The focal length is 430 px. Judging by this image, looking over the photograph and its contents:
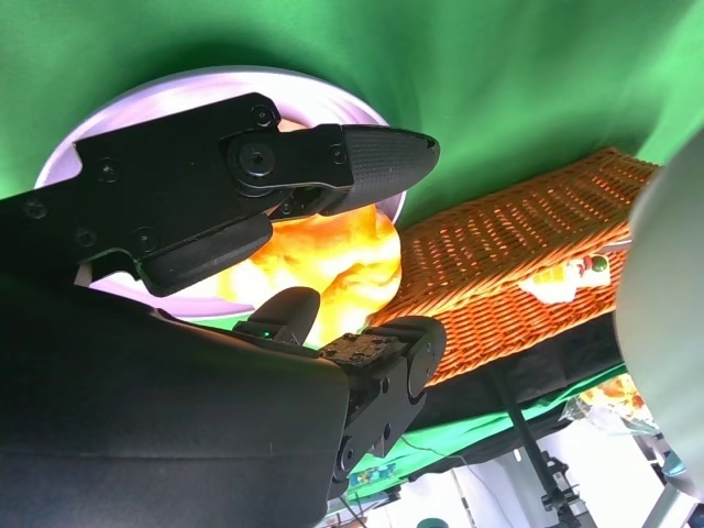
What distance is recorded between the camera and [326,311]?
27.0 centimetres

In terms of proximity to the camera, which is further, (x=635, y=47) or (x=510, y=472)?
(x=510, y=472)

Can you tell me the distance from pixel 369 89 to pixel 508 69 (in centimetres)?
8.6

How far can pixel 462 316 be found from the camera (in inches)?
17.04

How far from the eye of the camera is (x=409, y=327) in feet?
0.432

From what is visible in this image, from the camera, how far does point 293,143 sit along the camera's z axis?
78 mm

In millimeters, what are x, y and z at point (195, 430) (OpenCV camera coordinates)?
(-22, 22, 56)

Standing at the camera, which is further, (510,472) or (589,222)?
(510,472)

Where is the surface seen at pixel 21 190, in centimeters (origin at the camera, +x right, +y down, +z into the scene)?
(-15.9, -3.4, 19.9)

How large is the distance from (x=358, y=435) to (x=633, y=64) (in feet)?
0.994

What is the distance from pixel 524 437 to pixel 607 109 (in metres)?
0.650

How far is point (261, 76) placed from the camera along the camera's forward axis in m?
0.172

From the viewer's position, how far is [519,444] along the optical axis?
133.2cm

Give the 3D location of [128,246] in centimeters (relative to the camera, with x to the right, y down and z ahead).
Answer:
(-3.6, -0.3, 6.7)

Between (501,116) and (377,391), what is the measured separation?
0.755 feet

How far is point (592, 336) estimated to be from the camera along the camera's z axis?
0.852 meters

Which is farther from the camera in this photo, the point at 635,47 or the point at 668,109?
the point at 668,109

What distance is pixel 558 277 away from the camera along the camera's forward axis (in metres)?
0.346

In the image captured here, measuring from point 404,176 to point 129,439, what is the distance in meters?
0.070

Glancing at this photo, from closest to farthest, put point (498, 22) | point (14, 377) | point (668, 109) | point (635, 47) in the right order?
1. point (14, 377)
2. point (498, 22)
3. point (635, 47)
4. point (668, 109)

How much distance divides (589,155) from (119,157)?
36.1cm

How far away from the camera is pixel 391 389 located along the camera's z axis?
106mm

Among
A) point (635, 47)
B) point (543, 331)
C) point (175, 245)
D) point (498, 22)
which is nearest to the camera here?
point (175, 245)
